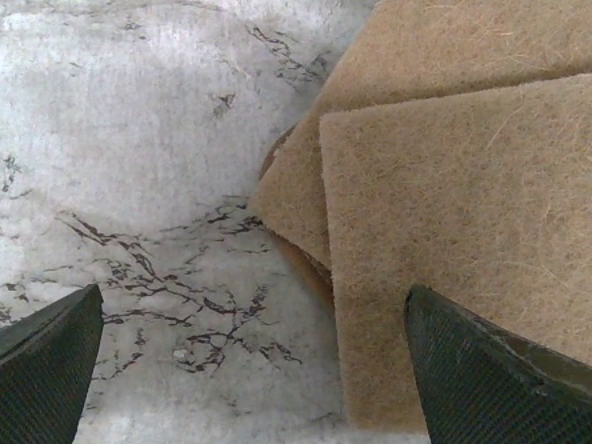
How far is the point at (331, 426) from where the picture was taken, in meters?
approx. 0.172 m
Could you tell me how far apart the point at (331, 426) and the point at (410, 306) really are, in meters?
approx. 0.054 m
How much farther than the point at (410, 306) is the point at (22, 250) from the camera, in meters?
approx. 0.029 m
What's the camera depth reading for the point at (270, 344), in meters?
approx. 0.177 m
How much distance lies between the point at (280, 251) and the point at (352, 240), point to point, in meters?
approx. 0.038 m
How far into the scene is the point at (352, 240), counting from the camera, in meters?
approx. 0.156 m
